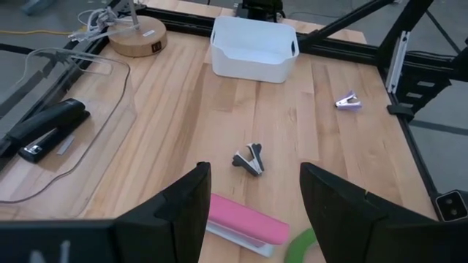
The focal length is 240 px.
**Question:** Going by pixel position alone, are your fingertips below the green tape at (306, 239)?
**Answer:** no

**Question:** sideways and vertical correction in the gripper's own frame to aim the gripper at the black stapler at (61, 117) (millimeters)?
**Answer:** 307 left, then 54 down

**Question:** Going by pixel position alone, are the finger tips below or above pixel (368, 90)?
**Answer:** below

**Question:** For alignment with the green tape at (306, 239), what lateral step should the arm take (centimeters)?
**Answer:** 8.9 right

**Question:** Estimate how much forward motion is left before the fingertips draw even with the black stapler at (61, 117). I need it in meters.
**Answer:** 0.284

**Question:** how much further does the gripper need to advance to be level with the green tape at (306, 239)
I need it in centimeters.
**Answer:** 16.8

